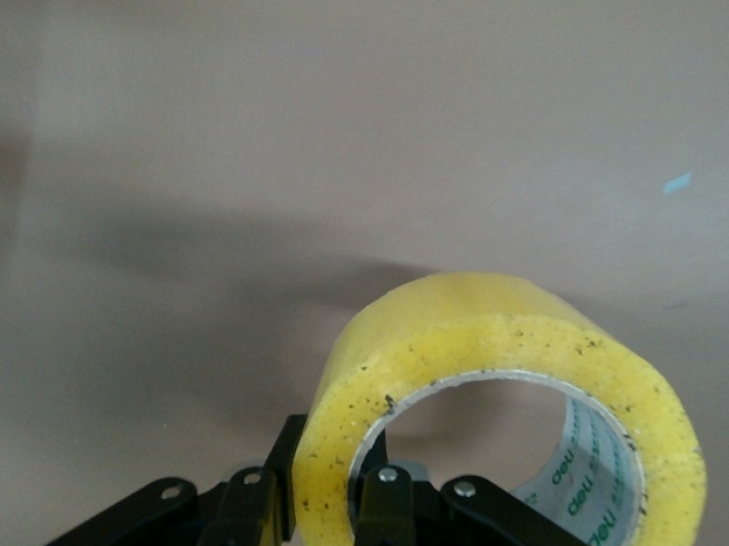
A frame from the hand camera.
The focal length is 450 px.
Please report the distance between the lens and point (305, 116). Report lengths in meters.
0.242
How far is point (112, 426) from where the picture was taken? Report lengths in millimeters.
271
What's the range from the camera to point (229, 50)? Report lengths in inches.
9.5
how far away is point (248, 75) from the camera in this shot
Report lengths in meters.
0.243
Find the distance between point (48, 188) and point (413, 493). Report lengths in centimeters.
27.0
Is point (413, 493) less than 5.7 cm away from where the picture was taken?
no
